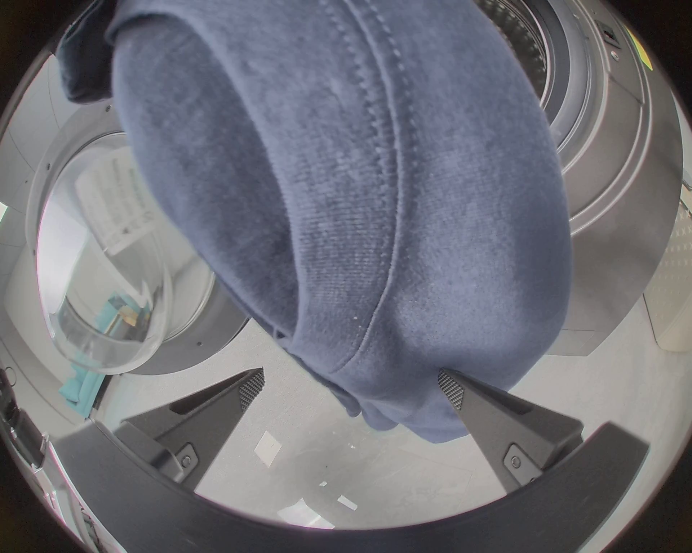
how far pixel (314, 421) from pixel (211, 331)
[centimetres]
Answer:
29.1
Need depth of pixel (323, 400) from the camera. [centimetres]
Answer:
37.6
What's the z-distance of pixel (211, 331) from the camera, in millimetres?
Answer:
245
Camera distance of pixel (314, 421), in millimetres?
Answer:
345
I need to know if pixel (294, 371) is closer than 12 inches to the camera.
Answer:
no
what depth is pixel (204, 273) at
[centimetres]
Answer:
21.6
